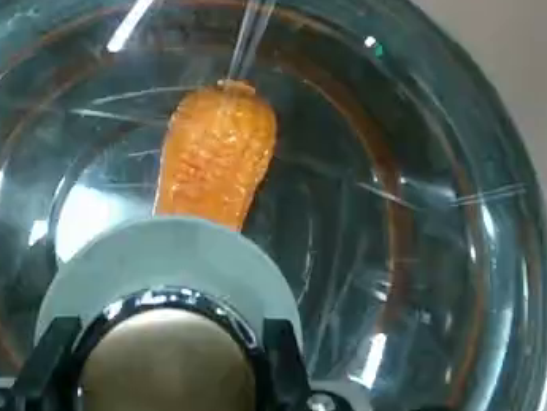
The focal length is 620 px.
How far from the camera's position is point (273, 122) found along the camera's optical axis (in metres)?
0.233

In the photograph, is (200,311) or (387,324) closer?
(200,311)

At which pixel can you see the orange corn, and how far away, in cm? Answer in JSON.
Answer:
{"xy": [219, 153], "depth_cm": 23.4}

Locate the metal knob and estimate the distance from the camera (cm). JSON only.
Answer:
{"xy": [170, 384], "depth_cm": 12.7}

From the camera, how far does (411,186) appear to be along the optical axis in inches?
8.43

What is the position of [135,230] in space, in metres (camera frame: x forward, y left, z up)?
(0.147, 0.033, -0.006)

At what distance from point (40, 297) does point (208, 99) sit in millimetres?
97

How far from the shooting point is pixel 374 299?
0.227 meters

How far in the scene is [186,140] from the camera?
0.769 ft

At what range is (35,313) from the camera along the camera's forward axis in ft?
0.749

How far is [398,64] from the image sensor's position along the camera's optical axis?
0.645ft

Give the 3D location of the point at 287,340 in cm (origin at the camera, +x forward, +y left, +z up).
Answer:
(13.9, -0.3, -2.9)

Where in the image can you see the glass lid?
(395,175)

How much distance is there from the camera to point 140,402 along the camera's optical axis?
126mm

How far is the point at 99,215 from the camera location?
25.5 centimetres

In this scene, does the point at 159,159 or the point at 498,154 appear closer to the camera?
the point at 498,154

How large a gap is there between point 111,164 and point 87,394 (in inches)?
5.77

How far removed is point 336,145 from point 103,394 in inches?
5.19

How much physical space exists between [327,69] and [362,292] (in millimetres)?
81

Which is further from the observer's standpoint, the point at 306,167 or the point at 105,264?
the point at 306,167
